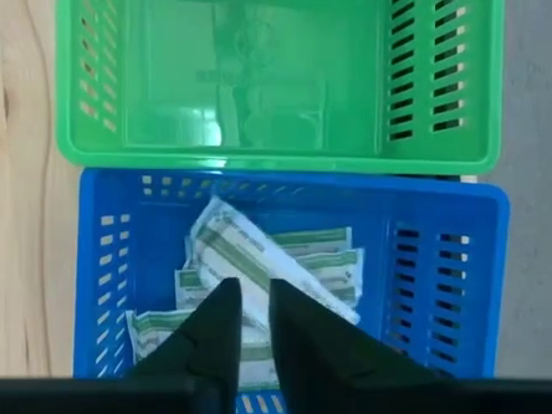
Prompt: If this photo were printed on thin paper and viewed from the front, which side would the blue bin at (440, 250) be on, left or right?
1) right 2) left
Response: 1

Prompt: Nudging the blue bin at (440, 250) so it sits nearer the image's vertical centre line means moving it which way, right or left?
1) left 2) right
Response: 1

